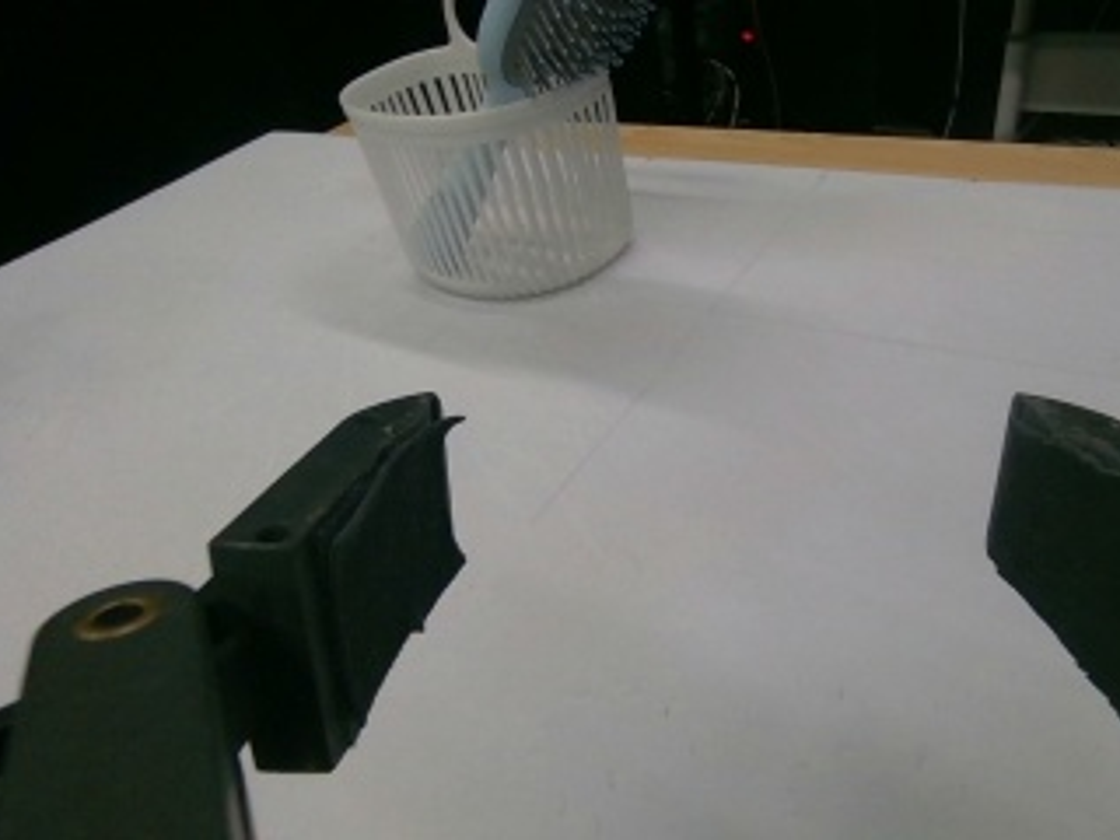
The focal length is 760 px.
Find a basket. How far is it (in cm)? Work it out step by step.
Location: (498, 194)
Edge pixels: (381, 198), (609, 100)
Apparent span = sqrt((609 - 381)**2 + (198 - 100)**2) = 248 px
Real span ~ 11.9 cm
Distance = focal length * real span / apparent span = 760 * 11.9 / 248 = 36.5 cm
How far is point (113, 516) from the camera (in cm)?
29.4
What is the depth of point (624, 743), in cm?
19.4
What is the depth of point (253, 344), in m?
0.38
